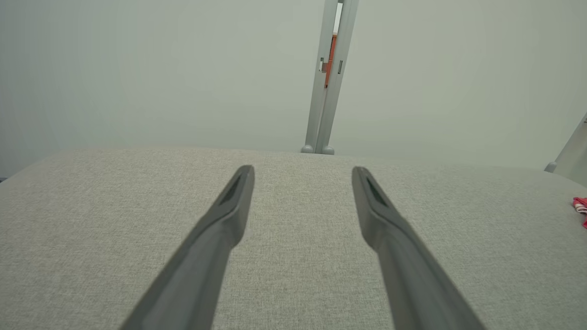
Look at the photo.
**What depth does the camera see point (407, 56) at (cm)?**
Approximately 66 centimetres.

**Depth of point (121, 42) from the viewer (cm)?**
About 58 centimetres from the camera.

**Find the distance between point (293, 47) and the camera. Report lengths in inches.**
Close to 25 inches.

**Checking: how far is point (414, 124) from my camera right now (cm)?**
I'd say 78 centimetres.

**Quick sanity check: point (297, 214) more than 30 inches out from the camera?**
no

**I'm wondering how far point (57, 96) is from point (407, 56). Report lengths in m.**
The distance is about 0.96 metres.

